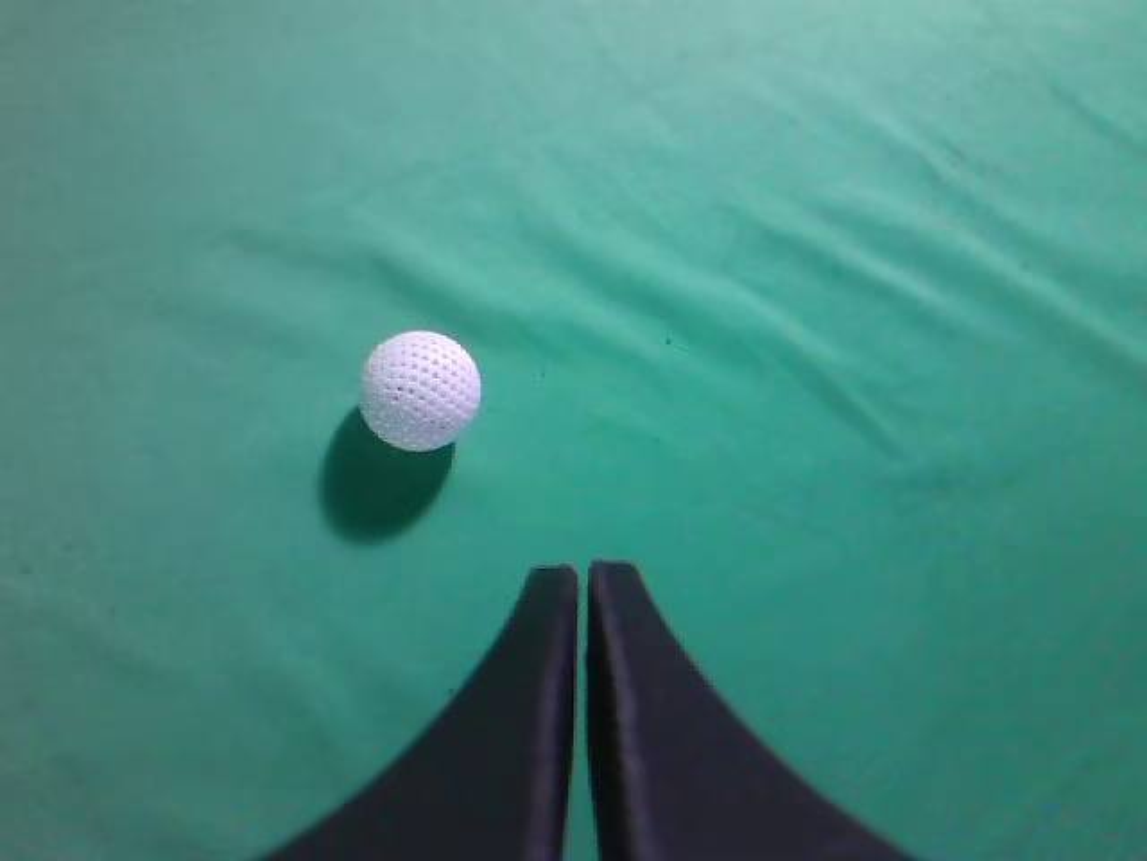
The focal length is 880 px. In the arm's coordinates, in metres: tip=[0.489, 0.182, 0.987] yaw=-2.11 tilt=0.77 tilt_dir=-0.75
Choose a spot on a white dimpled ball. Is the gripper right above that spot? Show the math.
White dimpled ball: pixel (420, 402)
Going straight down, the gripper lands at: (468, 703)
Gap right in the image ≈ -0.024 m
Gap up in the image ≈ 0.086 m
Image right, in the arm's axes = (cos(yaw), sin(yaw)) = (cos(-2.11), sin(-2.11)) = (-0.513, -0.858)
Image up, in the arm's axes = (-sin(yaw), cos(yaw)) = (0.858, -0.513)
Move = gap right × image right + gap up × image up = -0.024 × (-0.513, -0.858) + 0.086 × (0.858, -0.513) = (0.086, -0.024) m
Target = tip + move = (0.489, 0.182) + (0.086, -0.024) = (0.575, 0.158) m
Distance to move = √(0.086² + (-0.024)²) = 0.089 m
Lined up (within 0.02 m)? 0.089 ≥ 0.02, so no
